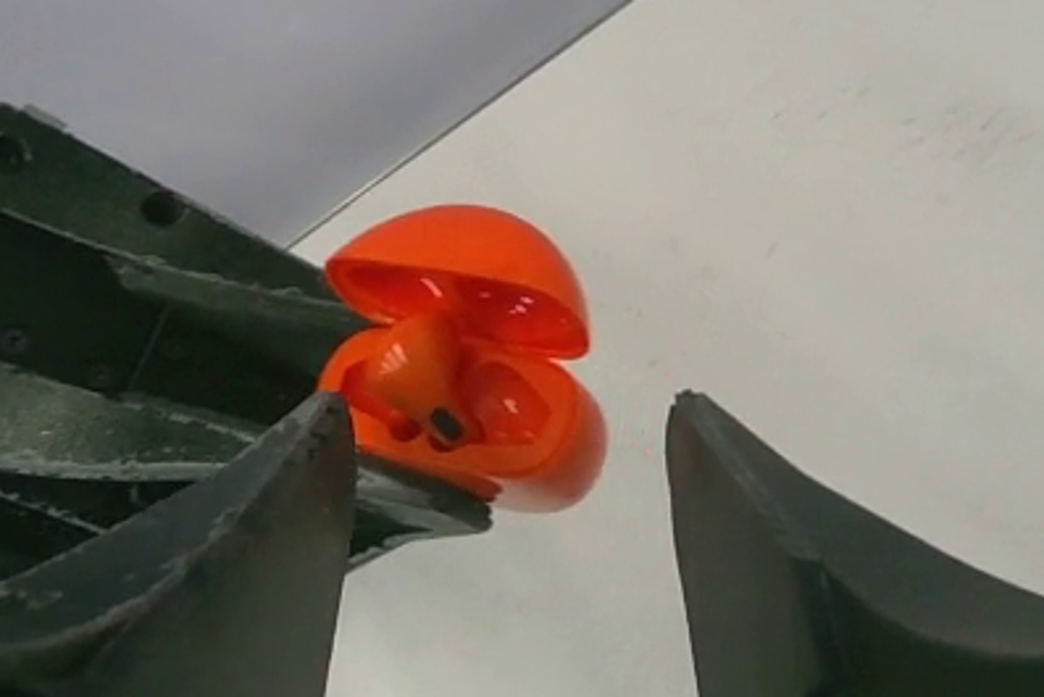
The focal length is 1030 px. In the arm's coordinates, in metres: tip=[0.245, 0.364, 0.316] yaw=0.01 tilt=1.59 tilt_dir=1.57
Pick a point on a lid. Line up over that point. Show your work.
Lid: at (469, 261)
Where the gripper would land: (529, 437)
Offset right in the image: about -0.001 m
Offset up in the image: about 0.018 m
Image right, in the arm's axes = (cos(yaw), sin(yaw)) = (cos(0.01), sin(0.01)) = (1.000, 0.010)
Image up, in the arm's axes = (-sin(yaw), cos(yaw)) = (-0.010, 1.000)
Move = offset right * image right + offset up * image up = -0.001 * (1.000, 0.010) + 0.018 * (-0.010, 1.000) = (-0.001, 0.018) m
Goal = tip + move = (0.245, 0.364) + (-0.001, 0.018) = (0.244, 0.382) m
Distance to move = sqrt((-0.001)^2 + 0.018^2) = 0.018 m
Already lined up (within 0.02 m)? 0.018 < 0.02, so yes
